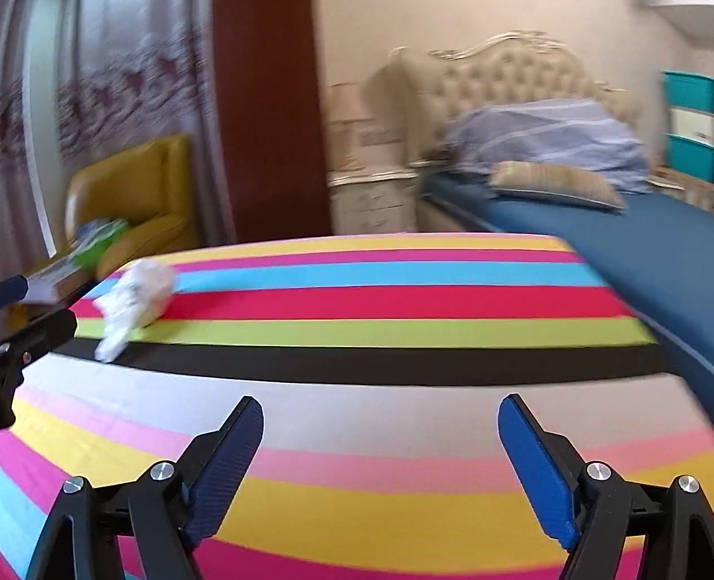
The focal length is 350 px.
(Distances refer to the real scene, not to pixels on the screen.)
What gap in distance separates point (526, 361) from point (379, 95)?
6.209 feet

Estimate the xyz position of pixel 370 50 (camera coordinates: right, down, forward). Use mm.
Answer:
(50, -1365, 1620)

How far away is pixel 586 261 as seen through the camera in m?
0.73

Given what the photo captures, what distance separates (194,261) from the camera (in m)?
0.51

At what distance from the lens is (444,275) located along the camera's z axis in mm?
372

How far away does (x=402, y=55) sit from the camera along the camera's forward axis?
1560 mm

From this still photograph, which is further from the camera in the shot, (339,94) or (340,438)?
(339,94)

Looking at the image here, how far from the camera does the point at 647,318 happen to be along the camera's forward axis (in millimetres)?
531

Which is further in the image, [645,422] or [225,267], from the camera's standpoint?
[225,267]

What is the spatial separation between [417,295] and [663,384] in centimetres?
24.4

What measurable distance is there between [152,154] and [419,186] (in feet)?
4.70

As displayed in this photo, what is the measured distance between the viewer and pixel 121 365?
0.916 ft

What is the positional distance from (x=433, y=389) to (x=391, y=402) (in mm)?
31

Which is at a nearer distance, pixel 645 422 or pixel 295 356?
pixel 645 422

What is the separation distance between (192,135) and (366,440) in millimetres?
1869

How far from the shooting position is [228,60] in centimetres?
63.7

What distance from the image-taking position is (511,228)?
105.4 cm

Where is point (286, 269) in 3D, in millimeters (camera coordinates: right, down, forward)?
(-90, -27, 435)

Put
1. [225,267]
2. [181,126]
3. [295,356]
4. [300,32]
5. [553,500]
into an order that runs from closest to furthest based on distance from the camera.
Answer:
[553,500], [295,356], [225,267], [300,32], [181,126]

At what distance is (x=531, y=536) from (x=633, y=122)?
3029mm

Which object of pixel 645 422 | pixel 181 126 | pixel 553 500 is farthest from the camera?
pixel 181 126

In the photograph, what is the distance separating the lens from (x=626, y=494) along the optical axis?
5.1 centimetres

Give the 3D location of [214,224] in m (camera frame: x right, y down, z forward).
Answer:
(-0.779, -0.363, 1.744)
